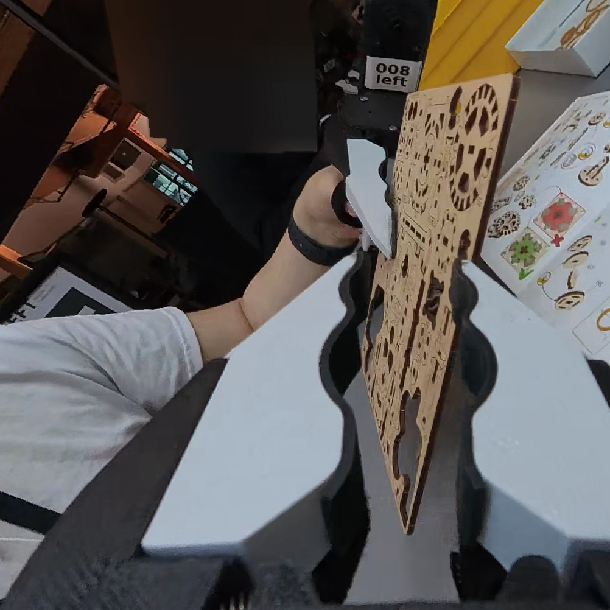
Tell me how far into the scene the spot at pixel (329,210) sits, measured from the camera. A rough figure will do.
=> About 40 centimetres.
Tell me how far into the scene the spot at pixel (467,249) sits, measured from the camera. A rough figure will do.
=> About 16 centimetres.
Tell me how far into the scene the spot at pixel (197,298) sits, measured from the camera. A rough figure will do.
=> About 281 centimetres.
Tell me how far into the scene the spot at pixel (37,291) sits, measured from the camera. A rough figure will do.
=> About 101 centimetres.
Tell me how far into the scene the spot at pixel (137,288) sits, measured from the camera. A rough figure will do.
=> About 540 centimetres.
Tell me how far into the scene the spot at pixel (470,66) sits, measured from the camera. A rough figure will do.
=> About 52 centimetres.
